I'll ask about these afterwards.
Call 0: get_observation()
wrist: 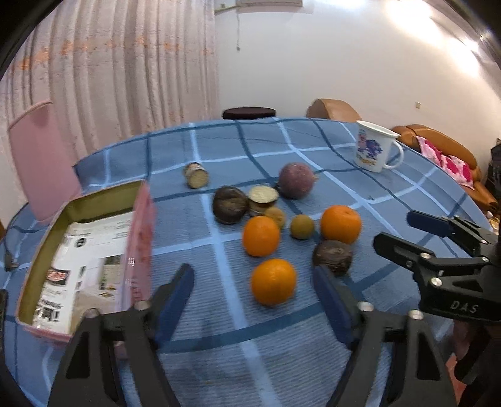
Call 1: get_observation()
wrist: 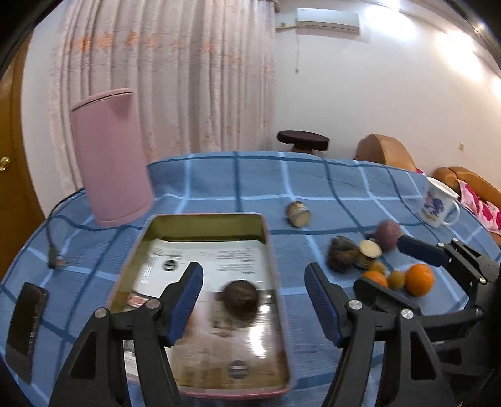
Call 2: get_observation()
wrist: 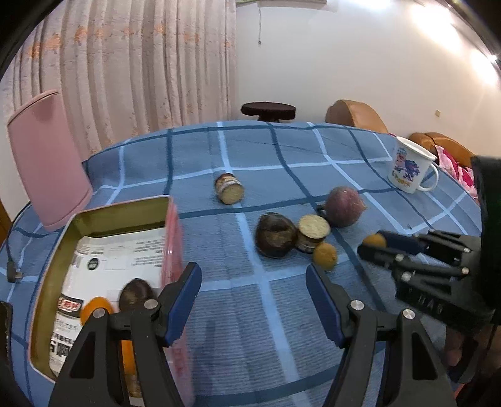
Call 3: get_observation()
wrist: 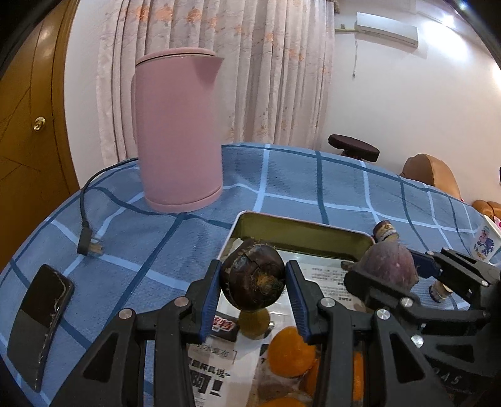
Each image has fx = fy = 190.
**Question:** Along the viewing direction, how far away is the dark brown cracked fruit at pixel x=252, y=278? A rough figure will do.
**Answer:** 10 cm

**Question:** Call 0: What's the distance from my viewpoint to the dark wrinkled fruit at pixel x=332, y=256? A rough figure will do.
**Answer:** 15 cm

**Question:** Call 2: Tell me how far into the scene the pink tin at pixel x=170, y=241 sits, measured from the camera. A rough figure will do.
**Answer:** 15 cm

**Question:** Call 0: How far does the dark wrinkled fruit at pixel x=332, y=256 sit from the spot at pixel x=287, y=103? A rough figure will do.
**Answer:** 260 cm

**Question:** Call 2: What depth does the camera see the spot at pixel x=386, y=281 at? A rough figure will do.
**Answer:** 16 cm

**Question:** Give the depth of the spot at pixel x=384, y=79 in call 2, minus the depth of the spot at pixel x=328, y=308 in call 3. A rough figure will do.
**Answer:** 151 cm

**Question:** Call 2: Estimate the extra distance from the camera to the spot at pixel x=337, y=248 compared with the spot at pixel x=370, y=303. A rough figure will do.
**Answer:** 5 cm

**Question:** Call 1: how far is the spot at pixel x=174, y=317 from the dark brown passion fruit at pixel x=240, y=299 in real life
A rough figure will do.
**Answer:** 10 cm

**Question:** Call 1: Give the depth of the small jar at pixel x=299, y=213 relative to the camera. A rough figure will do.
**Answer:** 29 cm

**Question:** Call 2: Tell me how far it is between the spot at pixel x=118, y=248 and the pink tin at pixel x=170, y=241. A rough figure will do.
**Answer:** 10 cm

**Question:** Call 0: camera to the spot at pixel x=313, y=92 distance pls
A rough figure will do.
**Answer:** 206 cm

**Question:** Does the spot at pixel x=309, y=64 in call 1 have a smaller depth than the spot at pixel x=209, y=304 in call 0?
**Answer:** no

